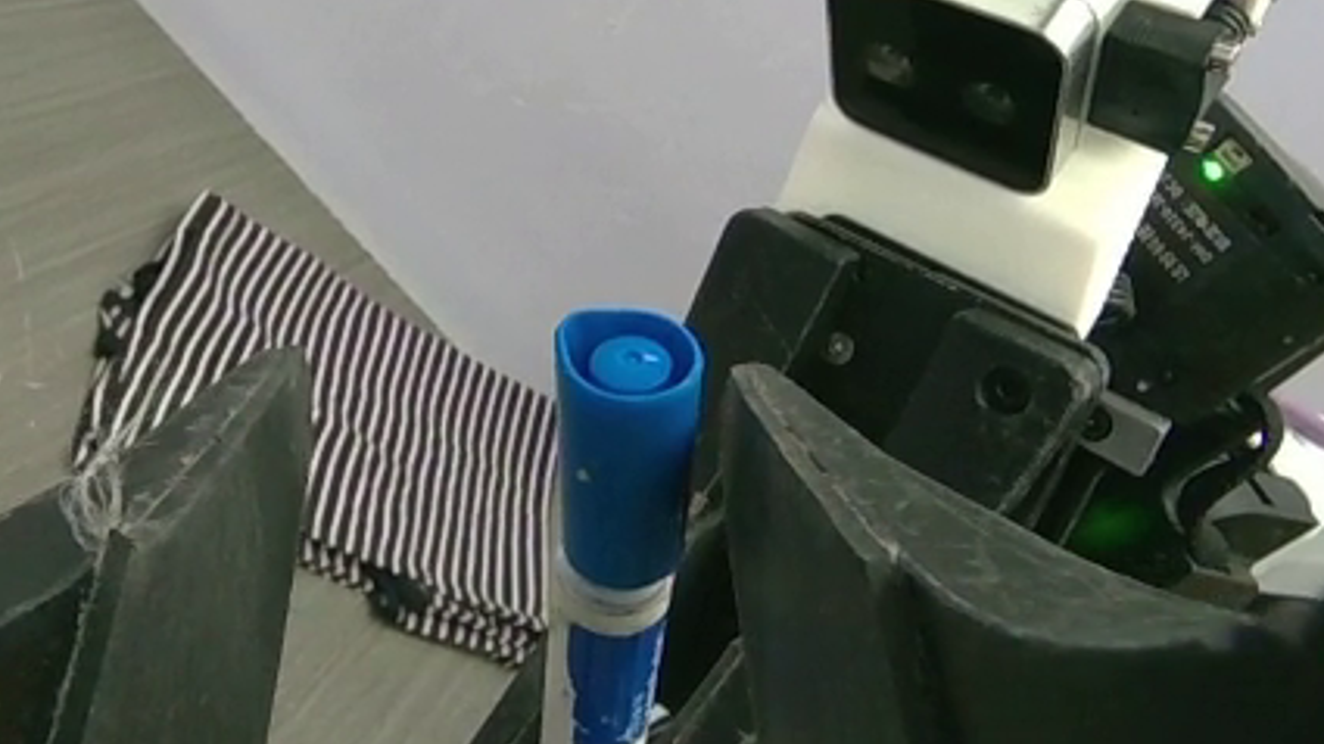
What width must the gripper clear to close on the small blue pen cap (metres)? 0.014
